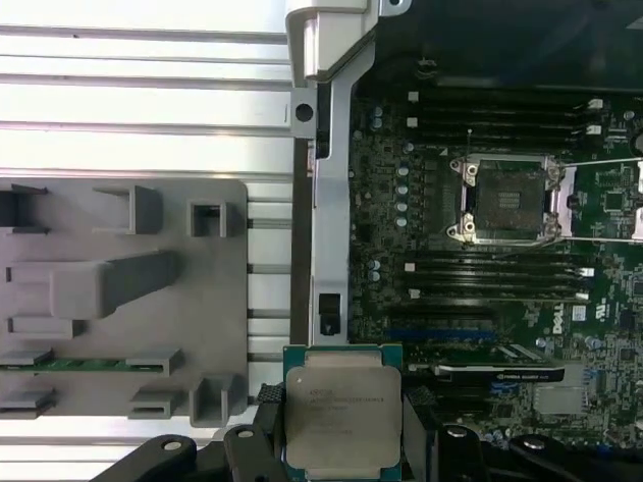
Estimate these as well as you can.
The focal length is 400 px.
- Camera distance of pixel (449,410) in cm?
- It's 34.4 cm away.
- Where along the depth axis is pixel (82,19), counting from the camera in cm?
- 33.9 cm.
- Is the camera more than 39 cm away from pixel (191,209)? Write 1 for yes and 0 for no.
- 0
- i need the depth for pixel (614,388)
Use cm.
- About 35.0 cm.
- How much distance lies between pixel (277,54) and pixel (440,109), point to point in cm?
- I get 14.6 cm.
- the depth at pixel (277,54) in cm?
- Looks like 34.6 cm.
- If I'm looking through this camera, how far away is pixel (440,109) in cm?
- Maybe 33.4 cm.
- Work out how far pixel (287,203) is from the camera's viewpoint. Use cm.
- Estimated at 35.2 cm.
